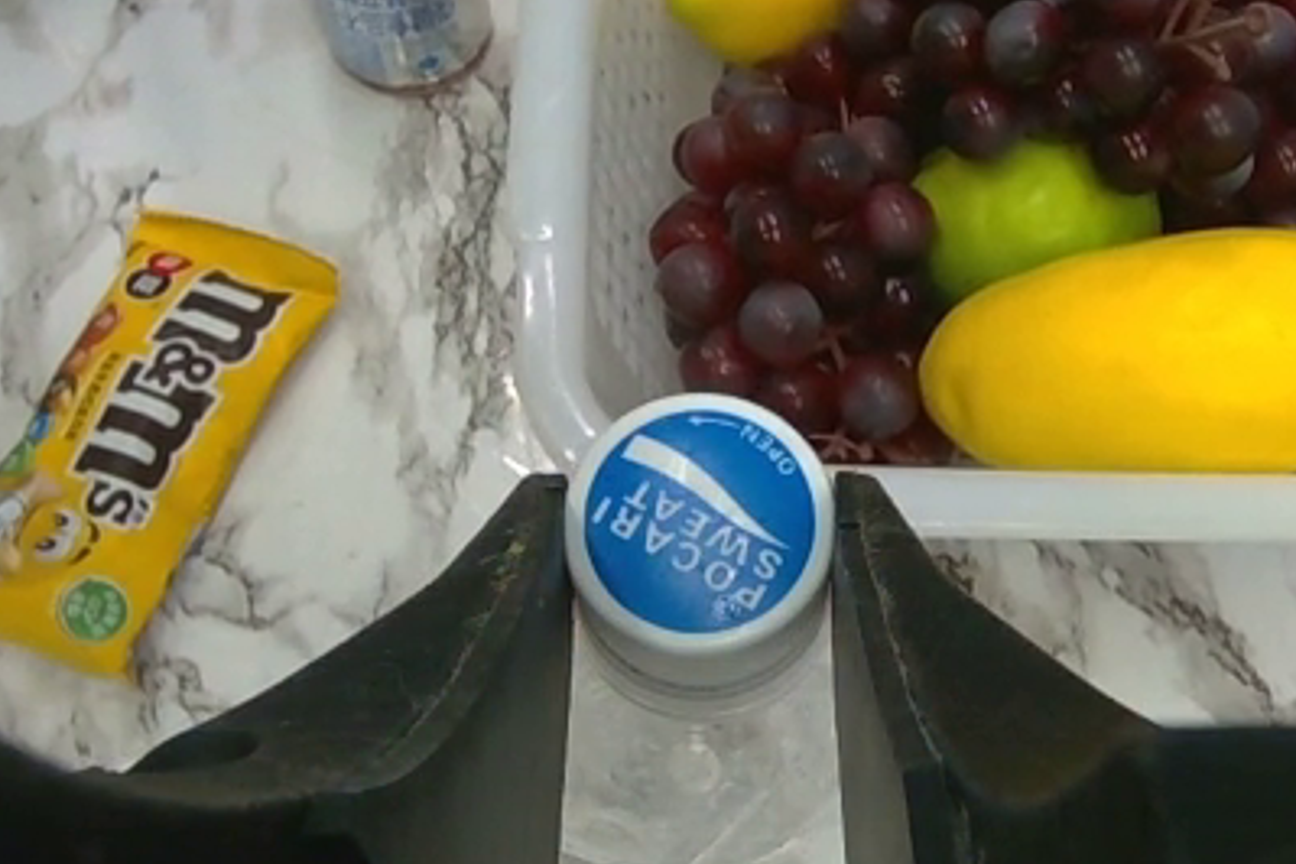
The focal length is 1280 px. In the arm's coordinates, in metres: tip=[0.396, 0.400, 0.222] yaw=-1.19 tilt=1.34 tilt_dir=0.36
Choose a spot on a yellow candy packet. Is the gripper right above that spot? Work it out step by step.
Yellow candy packet: at (60, 560)
Spot straight below the gripper: (706, 509)
Gap right in the image ≈ -0.150 m
Gap up in the image ≈ 0.045 m, ignoring height (the point only appears below the landing spot because of the viewpoint)
Image right, in the arm's axes = (cos(yaw), sin(yaw)) = (cos(-1.19), sin(-1.19)) = (0.372, -0.928)
Image up, in the arm's axes = (-sin(yaw), cos(yaw)) = (0.928, 0.372)
Move = gap right · image right + gap up · image up = -0.150 · (0.372, -0.928) + 0.045 · (0.928, 0.372) = (-0.014, 0.156) m
Goal = tip + move = (0.396, 0.400) + (-0.014, 0.156) = (0.382, 0.556) m
Distance to move = √((-0.014)² + 0.156²) = 0.157 m
Lined up (within 0.02 m)? 0.157 ≥ 0.02, so no
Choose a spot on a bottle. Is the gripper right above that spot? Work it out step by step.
Bottle: at (696, 514)
Spot straight below the gripper: (706, 509)
Gap right in the image ≈ -0.002 m
Gap up in the image ≈ -0.007 m
Image right, in the arm's axes = (cos(yaw), sin(yaw)) = (cos(-1.19), sin(-1.19)) = (0.372, -0.928)
Image up, in the arm's axes = (-sin(yaw), cos(yaw)) = (0.928, 0.372)
Move = gap right · image right + gap up · image up = -0.002 · (0.372, -0.928) + (-0.007) · (0.928, 0.372) = (-0.007, -0.001) m
Goal = tip + move = (0.396, 0.400) + (-0.007, -0.001) = (0.389, 0.399) m
Distance to move = √((-0.007)² + (-0.001)²) = 0.007 m
Lined up (within 0.02 m)? 0.007 < 0.02, so yes
